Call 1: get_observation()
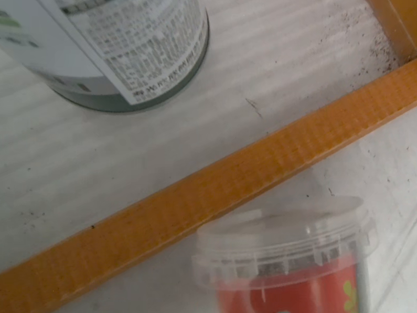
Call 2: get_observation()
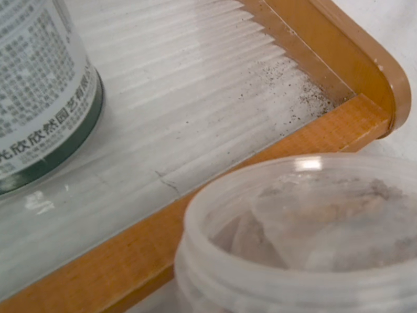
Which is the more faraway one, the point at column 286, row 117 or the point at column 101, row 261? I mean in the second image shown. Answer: point at column 286, row 117
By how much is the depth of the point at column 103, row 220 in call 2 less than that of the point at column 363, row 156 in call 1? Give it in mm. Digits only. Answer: 27
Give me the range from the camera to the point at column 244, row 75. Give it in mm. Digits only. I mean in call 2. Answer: 173
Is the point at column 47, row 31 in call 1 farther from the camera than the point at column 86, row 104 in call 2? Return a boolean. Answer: false
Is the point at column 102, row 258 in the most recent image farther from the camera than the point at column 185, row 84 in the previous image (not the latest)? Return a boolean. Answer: false
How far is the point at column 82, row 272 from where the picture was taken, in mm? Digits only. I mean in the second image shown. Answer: 115
